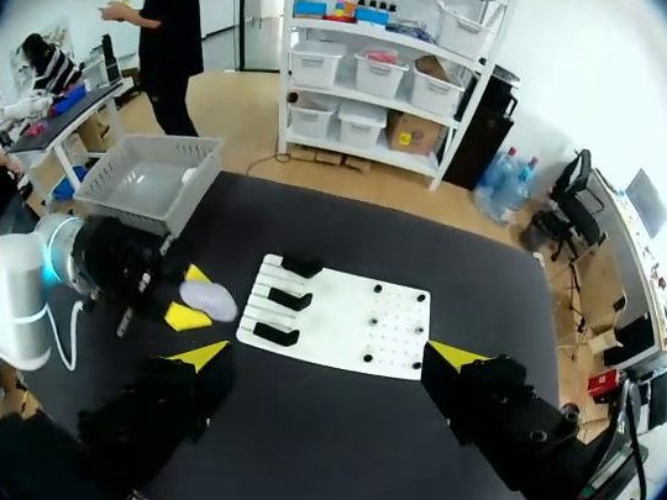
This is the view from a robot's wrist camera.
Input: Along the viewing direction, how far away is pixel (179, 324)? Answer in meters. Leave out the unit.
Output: 0.21
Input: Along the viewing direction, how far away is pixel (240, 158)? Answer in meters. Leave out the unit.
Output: 1.75
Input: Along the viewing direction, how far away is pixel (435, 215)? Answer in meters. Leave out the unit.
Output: 1.67
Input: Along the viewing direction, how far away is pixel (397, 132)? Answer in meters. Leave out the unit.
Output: 1.61
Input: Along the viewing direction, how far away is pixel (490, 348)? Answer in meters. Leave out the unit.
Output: 0.39
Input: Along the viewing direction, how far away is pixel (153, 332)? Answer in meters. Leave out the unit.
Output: 0.34
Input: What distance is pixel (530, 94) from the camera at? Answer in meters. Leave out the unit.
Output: 1.26
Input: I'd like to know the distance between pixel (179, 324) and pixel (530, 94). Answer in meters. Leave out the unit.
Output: 2.28
